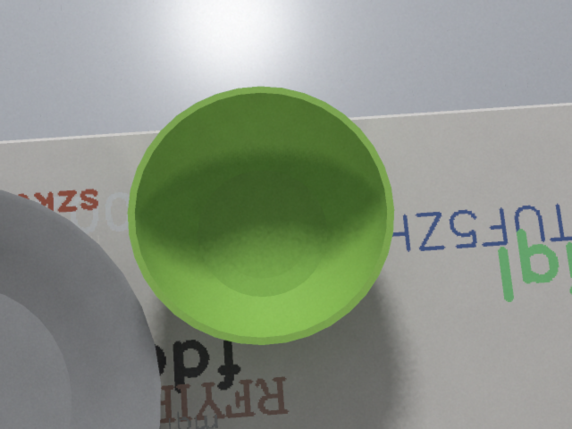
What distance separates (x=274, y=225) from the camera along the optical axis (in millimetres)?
428

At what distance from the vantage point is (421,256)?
42.9 cm

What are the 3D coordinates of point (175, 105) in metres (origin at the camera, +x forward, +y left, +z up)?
(1.396, 0.165, 0.164)

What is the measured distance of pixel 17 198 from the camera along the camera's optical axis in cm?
40.9

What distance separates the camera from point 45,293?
16.33 inches

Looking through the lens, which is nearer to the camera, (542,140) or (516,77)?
(542,140)

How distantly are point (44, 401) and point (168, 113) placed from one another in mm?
1014

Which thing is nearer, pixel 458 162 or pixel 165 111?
pixel 458 162

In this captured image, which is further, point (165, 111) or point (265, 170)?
point (165, 111)

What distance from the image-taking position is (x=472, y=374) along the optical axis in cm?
41.6

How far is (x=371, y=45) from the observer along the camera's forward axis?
142.3 centimetres

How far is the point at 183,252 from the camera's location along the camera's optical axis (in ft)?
1.37

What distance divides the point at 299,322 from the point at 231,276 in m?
0.04

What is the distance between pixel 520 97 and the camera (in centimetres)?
140.4

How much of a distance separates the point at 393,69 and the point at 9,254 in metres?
1.06

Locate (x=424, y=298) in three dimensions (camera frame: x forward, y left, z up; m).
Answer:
(0.424, -0.063, -0.038)

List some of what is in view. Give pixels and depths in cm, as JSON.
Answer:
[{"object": "bowl", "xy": [261, 215], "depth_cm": 42.9}]

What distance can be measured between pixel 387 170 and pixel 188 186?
0.308ft
